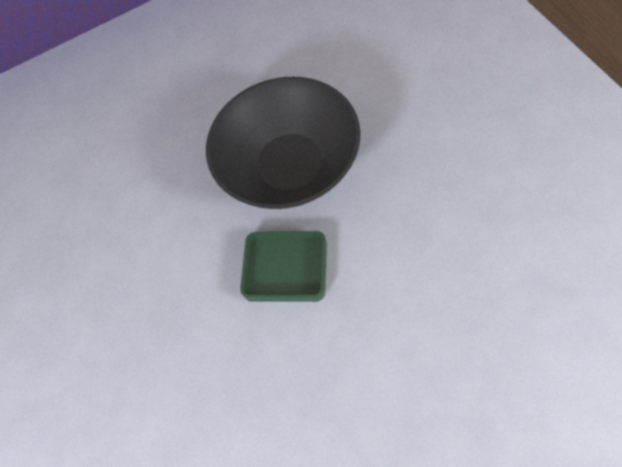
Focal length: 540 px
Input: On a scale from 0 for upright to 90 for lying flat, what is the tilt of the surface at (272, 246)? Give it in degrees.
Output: 90 degrees.
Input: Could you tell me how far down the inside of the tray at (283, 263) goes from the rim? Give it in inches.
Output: 0.5in.
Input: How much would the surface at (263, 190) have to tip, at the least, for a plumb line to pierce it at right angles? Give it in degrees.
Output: 39 degrees.
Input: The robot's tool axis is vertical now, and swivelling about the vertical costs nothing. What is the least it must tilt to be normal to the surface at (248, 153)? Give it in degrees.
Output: 38 degrees.
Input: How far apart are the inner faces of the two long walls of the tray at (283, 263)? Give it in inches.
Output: 3.0in.
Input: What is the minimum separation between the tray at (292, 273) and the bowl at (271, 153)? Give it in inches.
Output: 1.2in.
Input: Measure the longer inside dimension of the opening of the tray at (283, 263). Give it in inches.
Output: 3.6in.
